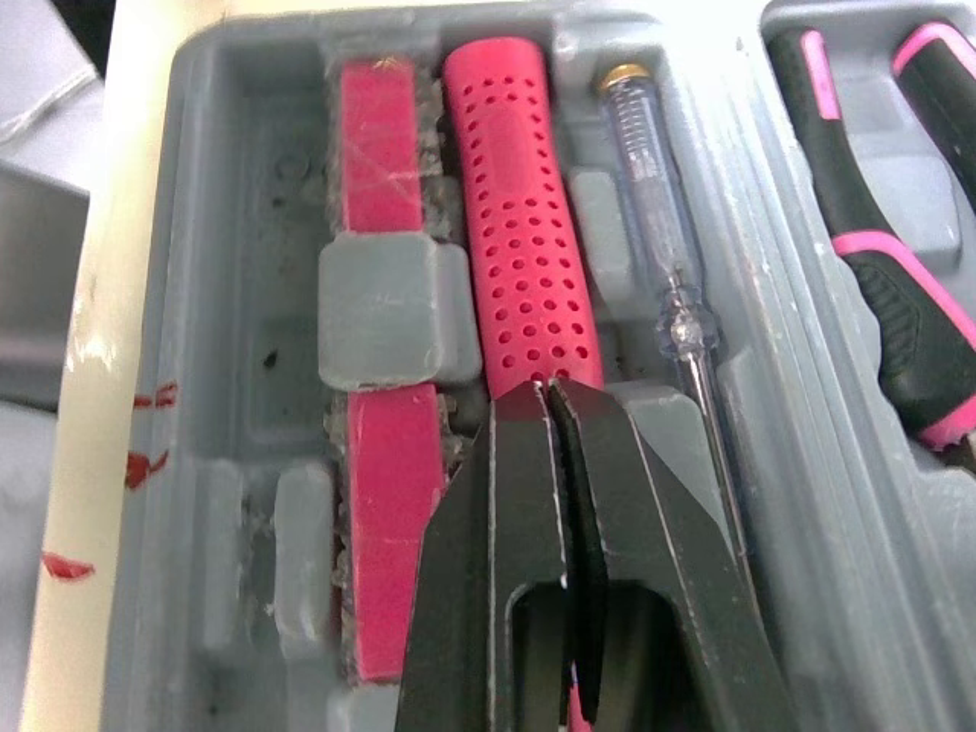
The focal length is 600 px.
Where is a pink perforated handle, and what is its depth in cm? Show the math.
Location: (529, 281)
Endpoints: (469, 223), (567, 209)
Apparent size = sqrt((567 - 469)^2 + (223 - 209)^2) = 99 px
Real size: about 1.9 cm
Depth = focal length * real size / apparent size = 600 * 1.9 / 99 = 11.5 cm
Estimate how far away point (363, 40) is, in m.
0.128
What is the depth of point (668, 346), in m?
0.114
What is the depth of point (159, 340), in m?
0.103
